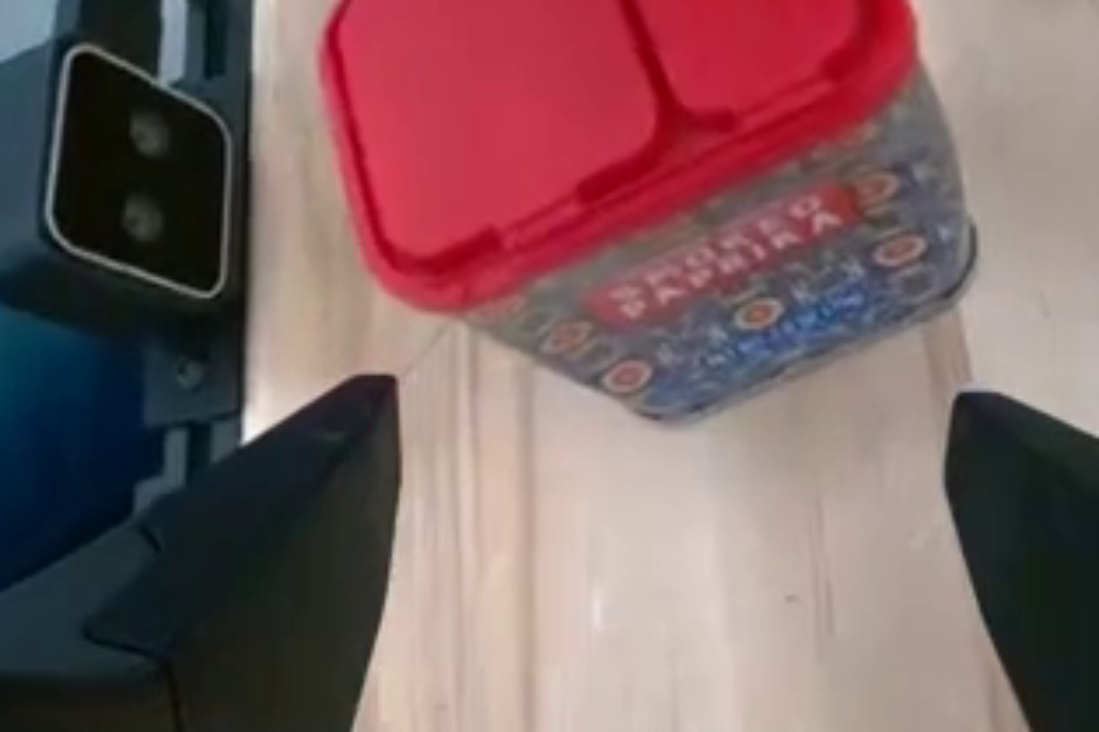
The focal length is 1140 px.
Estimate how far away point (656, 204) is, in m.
0.120
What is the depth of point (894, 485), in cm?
17.5
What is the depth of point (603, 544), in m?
0.191
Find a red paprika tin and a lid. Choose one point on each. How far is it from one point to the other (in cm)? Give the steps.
Red paprika tin: pixel (652, 173), depth: about 11.9 cm
Lid: pixel (645, 33), depth: about 12.1 cm
Difference in the image plane: about 1.5 cm
Depth difference = 12.1 - 11.9 = 0.2 cm
Total distance = sqrt(difference in the image plane^2 + depth difference^2) = sqrt(1.5^2 + 0.2^2) = 1.5 cm
